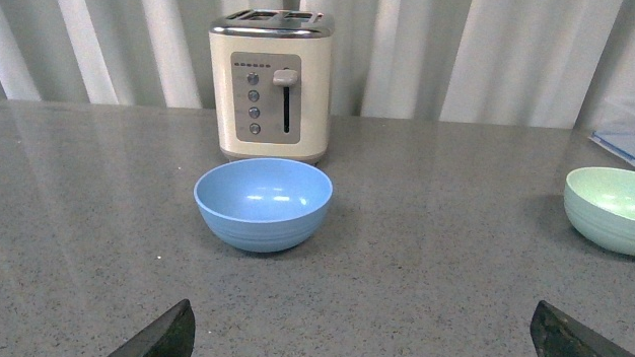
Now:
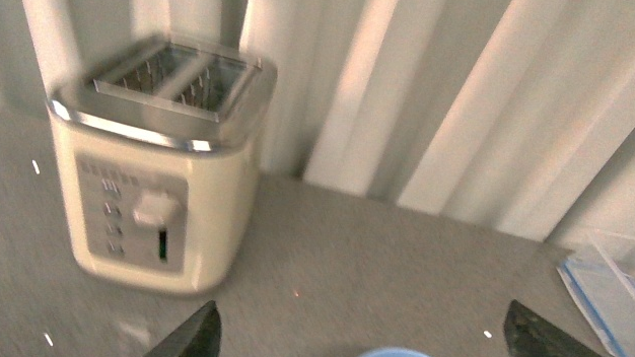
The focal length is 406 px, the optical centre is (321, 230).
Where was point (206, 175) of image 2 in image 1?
[312, 51]
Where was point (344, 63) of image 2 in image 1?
[377, 10]
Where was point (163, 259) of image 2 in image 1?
[286, 127]
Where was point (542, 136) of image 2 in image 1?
[545, 33]
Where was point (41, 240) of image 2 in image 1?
[195, 154]
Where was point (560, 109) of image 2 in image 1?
[553, 6]
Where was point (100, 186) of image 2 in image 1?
[246, 75]
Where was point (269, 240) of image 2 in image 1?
[348, 143]
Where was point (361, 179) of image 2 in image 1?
[407, 104]
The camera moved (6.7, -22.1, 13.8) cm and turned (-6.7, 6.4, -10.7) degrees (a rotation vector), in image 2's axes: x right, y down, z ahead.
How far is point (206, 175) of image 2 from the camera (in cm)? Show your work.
Same point in image 1: (312, 51)
Lens distortion: small
Without the rotation = (312, 51) rotated by (6.7, -6.4, 10.7) degrees = (305, -13)
Disparity in y = -13 - 175 = -188 px
Pixels from centre = -13 - 230 = -243 px
Depth = (focal length * move down - pixels from centre * move ahead) / disparity = (406 * (-22.1) - (-243) * 13.8) / (-188) = (-8972.6 - (-3353.4)) / (-188) = -5619.2 / (-188) = 29.9 cm
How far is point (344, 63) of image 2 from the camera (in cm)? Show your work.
Same point in image 1: (377, 10)
Lens distortion: small
Without the rotation = (377, 10) rotated by (6.7, -6.4, 10.7) degrees = (380, -40)
Disparity in y = -40 - 63 = -103 px
Pixels from centre = -40 - 230 = -270 px
Depth = (focal length * move down - pixels from centre * move ahead) / disparity = (406 * (-22.1) - (-270) * 13.8) / (-103) = (-8972.6 - (-3726)) / (-103) = -5246.6 / (-103) = 50.9 cm
